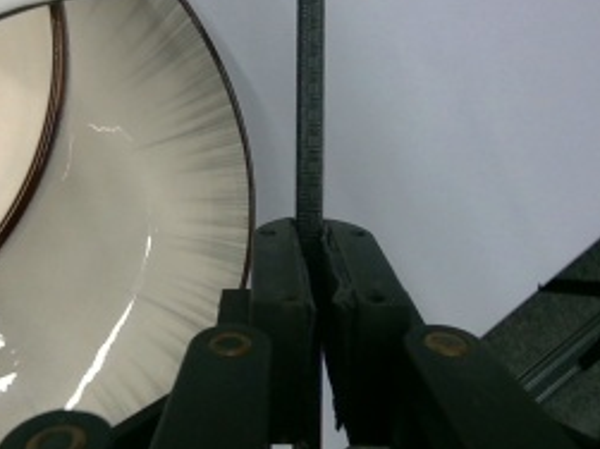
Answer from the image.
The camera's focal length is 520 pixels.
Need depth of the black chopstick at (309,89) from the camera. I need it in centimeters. 8.9 cm
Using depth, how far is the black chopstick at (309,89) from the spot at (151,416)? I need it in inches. 2.2 in
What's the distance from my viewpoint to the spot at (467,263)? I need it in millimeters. 202 mm
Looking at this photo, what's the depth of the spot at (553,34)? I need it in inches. 8.2 in
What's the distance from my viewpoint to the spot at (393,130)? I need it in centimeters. 18.8 cm
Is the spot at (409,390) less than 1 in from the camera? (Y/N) N
